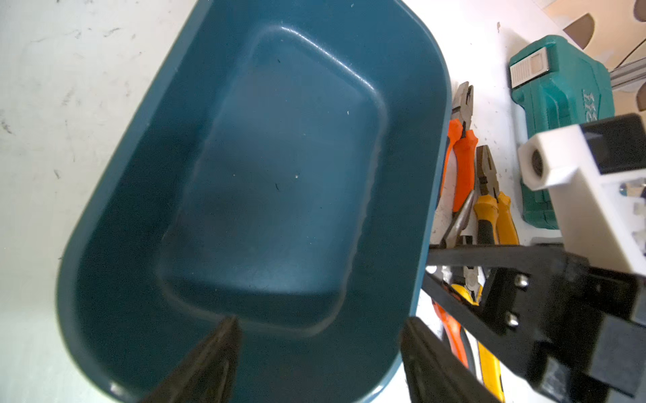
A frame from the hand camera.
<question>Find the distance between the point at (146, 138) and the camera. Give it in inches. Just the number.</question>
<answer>3.8</answer>
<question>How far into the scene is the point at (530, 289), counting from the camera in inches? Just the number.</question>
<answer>4.8</answer>
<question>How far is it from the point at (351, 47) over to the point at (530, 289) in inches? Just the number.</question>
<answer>7.9</answer>
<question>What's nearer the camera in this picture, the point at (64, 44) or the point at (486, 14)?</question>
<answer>point at (64, 44)</answer>
